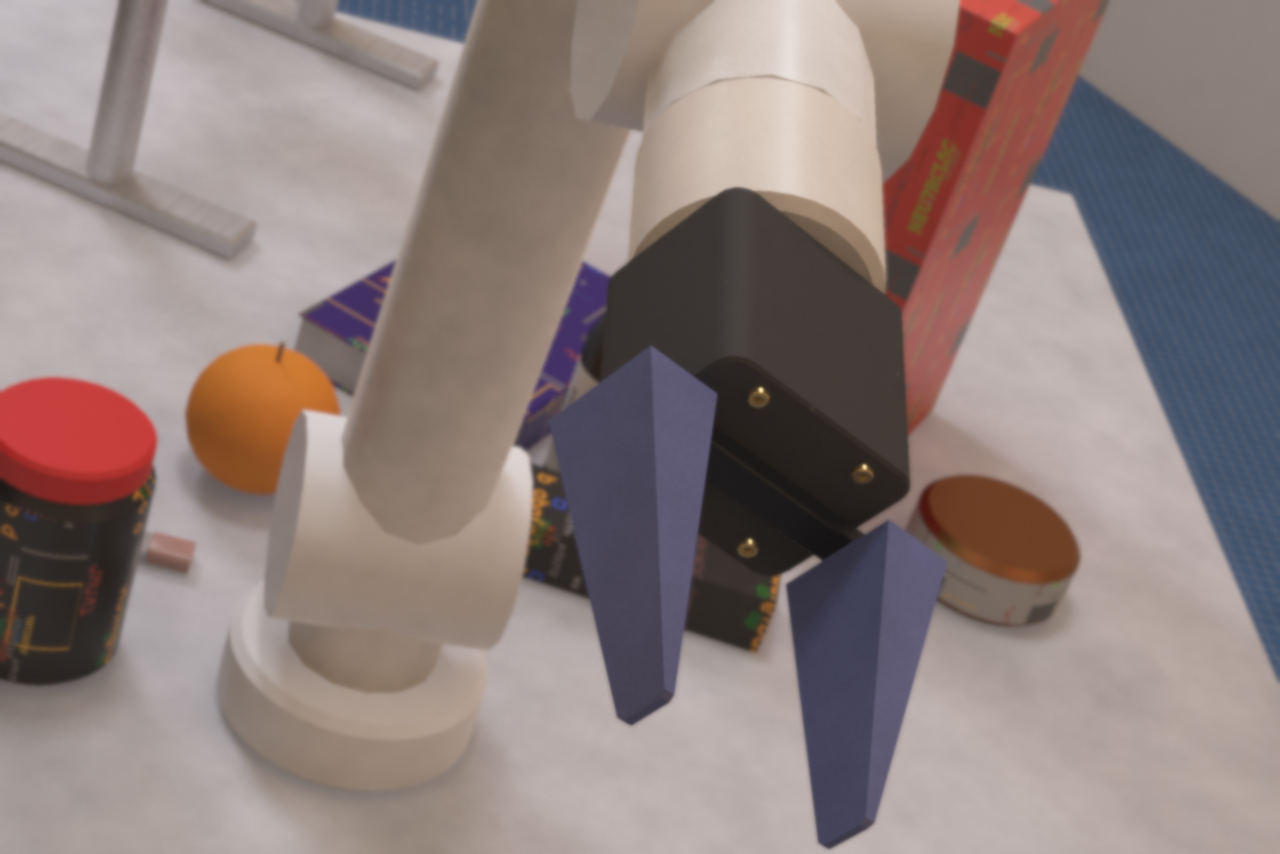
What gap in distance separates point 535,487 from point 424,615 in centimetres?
19.5

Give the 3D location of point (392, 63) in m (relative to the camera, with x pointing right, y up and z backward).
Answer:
(-0.150, 0.221, -1.471)

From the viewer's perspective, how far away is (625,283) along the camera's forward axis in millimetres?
583

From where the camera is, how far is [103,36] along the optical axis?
1.414m

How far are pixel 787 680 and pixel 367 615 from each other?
249 mm

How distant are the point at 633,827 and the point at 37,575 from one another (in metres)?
0.258

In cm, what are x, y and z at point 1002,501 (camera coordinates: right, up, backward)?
(18.1, -3.7, -120.9)

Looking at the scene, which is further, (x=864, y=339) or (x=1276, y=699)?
(x=1276, y=699)

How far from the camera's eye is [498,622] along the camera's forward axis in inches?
36.39

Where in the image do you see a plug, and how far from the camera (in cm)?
[167,551], 102.6 cm

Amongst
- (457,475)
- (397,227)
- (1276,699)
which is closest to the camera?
(457,475)

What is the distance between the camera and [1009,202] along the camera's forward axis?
1229 millimetres

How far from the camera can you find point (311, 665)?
37.31 inches

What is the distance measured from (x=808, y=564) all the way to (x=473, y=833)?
0.933 ft

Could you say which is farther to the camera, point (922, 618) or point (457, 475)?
point (457, 475)

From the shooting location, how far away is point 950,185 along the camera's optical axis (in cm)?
108.0

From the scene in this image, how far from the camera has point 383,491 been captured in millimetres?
891

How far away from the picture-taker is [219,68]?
142.4 cm
